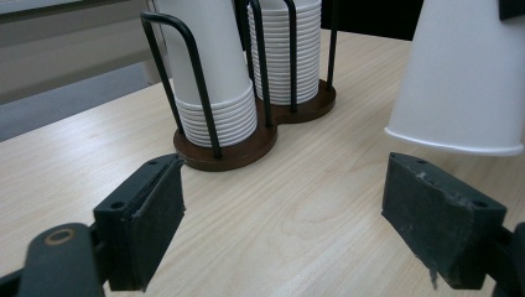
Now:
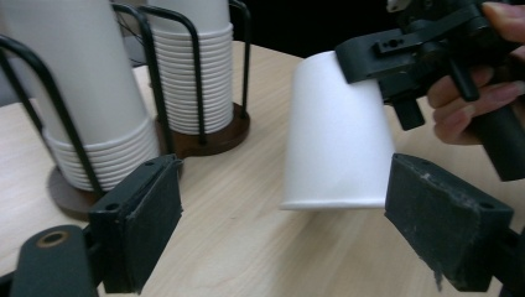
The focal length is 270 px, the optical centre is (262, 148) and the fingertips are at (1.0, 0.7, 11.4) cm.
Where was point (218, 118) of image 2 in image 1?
[308, 88]
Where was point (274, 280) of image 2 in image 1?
[371, 221]
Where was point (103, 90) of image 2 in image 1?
[222, 58]
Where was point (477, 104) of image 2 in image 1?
out of view
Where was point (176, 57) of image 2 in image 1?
[274, 32]
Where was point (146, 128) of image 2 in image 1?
[250, 93]
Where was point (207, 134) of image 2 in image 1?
[297, 104]
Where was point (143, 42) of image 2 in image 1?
[253, 17]
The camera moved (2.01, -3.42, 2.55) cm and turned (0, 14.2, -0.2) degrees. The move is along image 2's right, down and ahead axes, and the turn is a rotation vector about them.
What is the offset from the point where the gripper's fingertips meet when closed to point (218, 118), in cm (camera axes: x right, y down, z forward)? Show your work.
In image 1: (308, 88)
Lens distortion: small
With the camera's turn undone = (308, 88) rotated by (0, -14.2, 0.2) degrees = (241, 89)
Shift in y = 89 − 118 = -29 px
Pixels from centre = 89 − 148 = -59 px
Depth = (focal length × move down − pixels from centre × move ahead) / shift = (270 × (-3.42) − (-59) × 2.55) / (-29) = (-923.4 − (-150.45)) / (-29) = -772.95 / (-29) = 26.7 cm
Right of the camera = (x − centre x) × depth / focal length = (218 − 262) × 26.7 / 270 = -4.4 cm
Down from the camera = (y − centre y) × depth / focal length = (118 − 148) × 26.7 / 270 = -3.0 cm
From the fingertips = (right, down, depth) − fingertips = (-4.4, -3.0, 26.7) − (1.0, 0.7, 11.4) = (-5.4, -3.7, 15.3) cm
Would closing now pinch that exact spot? no
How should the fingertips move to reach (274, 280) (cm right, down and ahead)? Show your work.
In image 1: (371, 221)
Lens distortion: small
With the camera's turn undone = (371, 221) rotated by (0, -14.2, 0.2) degrees = (299, 217)
Shift in y = 217 − 280 = -63 px
Pixels from centre = 217 − 148 = 69 px
Depth = (focal length × move down − pixels from centre × move ahead) / shift = (270 × (-3.42) − 69 × 2.55) / (-63) = (-923.4 − 175.95) / (-63) = -1099.35 / (-63) = 17.4 cm
Right of the camera = (x − centre x) × depth / focal length = (274 − 262) × 17.4 / 270 = 0.8 cm
Down from the camera = (y − centre y) × depth / focal length = (280 − 148) × 17.4 / 270 = 8.5 cm
From the fingertips = (right, down, depth) − fingertips = (0.8, 8.5, 17.4) − (1.0, 0.7, 11.4) = (-0.2, 7.8, 6.0) cm
Would closing now pinch that exact spot? no
